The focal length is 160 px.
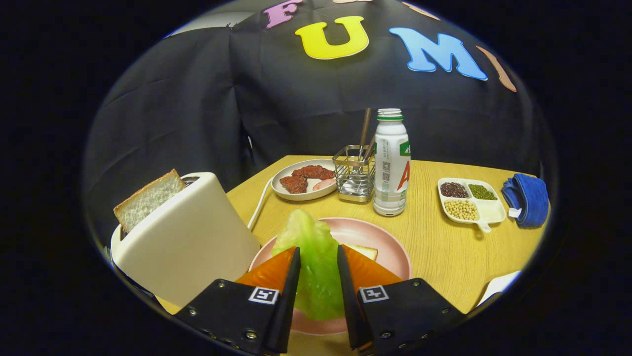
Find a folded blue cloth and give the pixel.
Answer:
[527, 198]

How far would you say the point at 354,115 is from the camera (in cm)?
53.7

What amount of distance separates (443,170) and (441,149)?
0.519ft

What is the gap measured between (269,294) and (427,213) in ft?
0.967

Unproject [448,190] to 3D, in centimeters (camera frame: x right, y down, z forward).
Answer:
(27.6, 1.5, 27.0)

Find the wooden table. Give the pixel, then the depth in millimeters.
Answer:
(444, 247), 172 millimeters

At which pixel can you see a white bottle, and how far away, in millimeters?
(391, 163), 221 millimeters

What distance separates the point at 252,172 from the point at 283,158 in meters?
0.329

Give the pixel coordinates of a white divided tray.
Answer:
(489,210)

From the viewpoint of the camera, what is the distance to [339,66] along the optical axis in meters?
0.440

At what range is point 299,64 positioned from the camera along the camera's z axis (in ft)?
1.568

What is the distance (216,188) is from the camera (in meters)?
0.165

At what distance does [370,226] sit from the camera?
0.718 feet

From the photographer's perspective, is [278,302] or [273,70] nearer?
[278,302]

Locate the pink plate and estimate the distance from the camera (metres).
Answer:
(390, 247), 0.186 metres

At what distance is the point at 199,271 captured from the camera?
11.8 cm

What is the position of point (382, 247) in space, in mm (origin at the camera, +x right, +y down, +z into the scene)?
(84, 99, 194)

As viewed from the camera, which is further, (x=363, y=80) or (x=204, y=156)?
(x=204, y=156)

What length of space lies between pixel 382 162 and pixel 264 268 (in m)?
0.217

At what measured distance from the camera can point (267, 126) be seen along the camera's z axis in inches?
28.33

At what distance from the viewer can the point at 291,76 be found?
52.0 cm

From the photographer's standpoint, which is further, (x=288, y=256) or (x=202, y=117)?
(x=202, y=117)

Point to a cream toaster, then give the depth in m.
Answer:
[190, 237], 0.120 m
